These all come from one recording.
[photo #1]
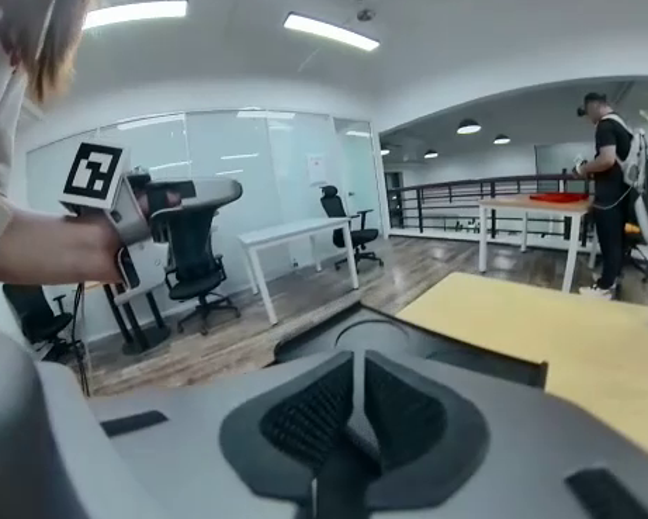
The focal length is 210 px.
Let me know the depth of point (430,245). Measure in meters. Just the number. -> 3.0
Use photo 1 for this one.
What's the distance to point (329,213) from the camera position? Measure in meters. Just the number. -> 2.7
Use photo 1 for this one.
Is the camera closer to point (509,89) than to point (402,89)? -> Yes
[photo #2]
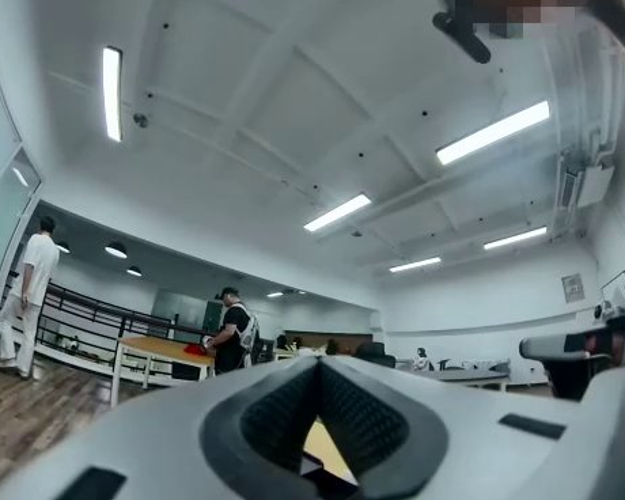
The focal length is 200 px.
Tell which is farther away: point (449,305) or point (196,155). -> point (449,305)
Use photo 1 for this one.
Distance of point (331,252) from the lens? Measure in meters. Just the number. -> 3.4
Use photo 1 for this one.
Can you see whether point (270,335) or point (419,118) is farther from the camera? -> point (419,118)
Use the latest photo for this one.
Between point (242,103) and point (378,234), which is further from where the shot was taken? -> point (378,234)
